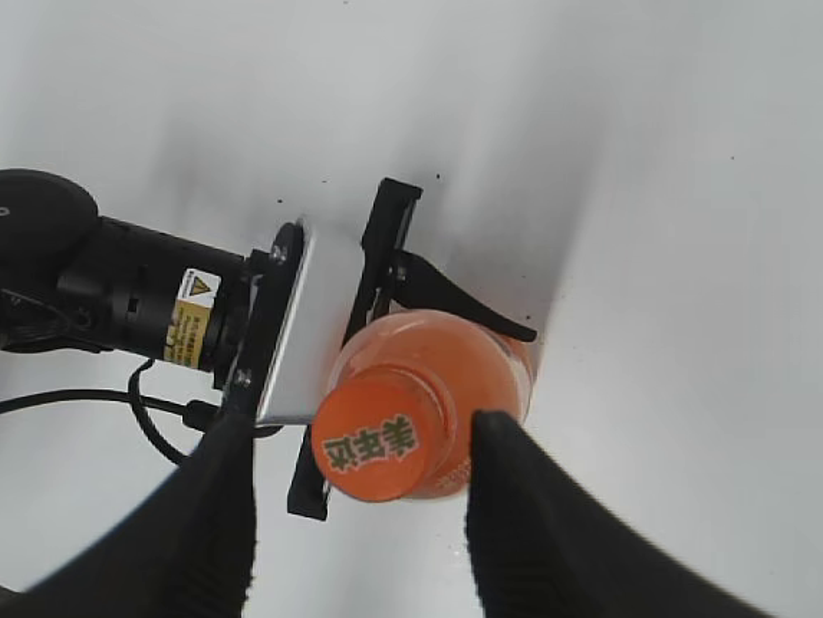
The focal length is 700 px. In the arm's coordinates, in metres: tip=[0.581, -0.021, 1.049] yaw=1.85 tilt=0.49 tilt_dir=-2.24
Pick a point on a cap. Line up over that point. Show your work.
Cap: pixel (387, 436)
Going straight down, the gripper lands at: (403, 433)
Error right in the image: about -0.003 m
Error up in the image: about -0.001 m
Image right, in the arm's axes = (cos(yaw), sin(yaw)) = (cos(1.85), sin(1.85)) = (-0.276, 0.961)
Image up, in the arm's axes = (-sin(yaw), cos(yaw)) = (-0.961, -0.276)
Move = error right * image right + error up * image up = -0.003 * (-0.276, 0.961) + (-0.001) * (-0.961, -0.276) = (0.002, -0.003) m
Target = tip + move = (0.581, -0.021) + (0.002, -0.003) = (0.583, -0.024) m
Distance to move = sqrt(0.002^2 + (-0.003)^2) = 0.004 m
Lined up before the move (within 0.02 m)? 0.004 < 0.02, so yes
